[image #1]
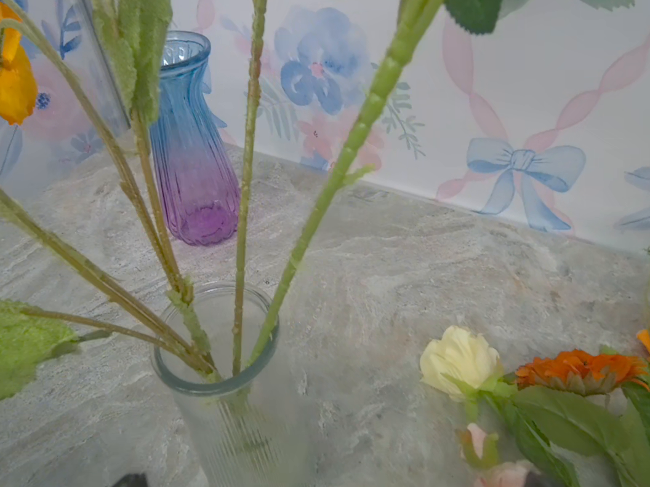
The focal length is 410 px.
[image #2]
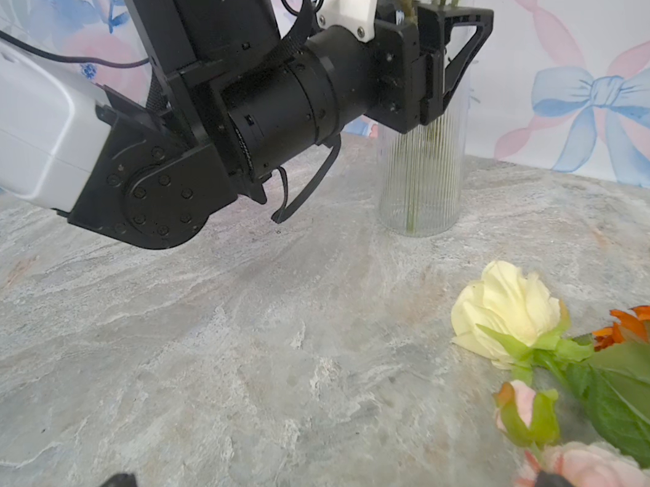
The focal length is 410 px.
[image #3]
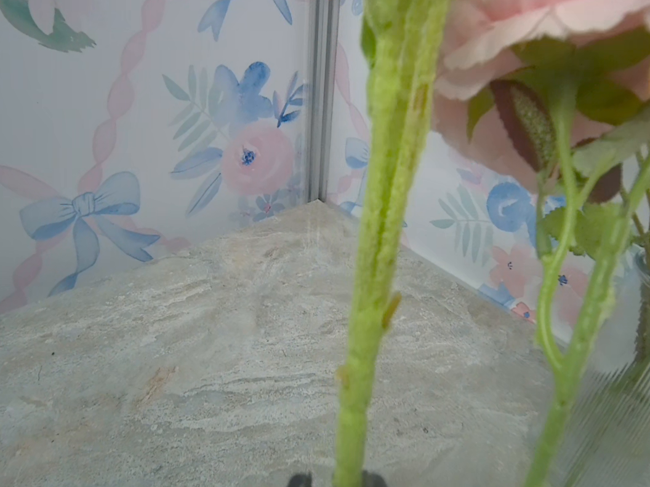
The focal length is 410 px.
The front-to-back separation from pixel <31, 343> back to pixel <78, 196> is 9.2 centimeters.
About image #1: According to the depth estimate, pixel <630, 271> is 50.5 centimeters from the camera.
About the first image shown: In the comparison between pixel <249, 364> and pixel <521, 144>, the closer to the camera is pixel <249, 364>.
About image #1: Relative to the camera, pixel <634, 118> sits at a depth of 46.4 centimeters.
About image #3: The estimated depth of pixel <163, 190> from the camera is 61.9 centimeters.
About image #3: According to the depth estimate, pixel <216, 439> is 37.2 centimeters from the camera.
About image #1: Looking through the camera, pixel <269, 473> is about 27.9 centimeters away.
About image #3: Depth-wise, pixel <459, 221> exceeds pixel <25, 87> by 14.1 centimeters.
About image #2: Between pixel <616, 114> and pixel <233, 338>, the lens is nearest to pixel <233, 338>.
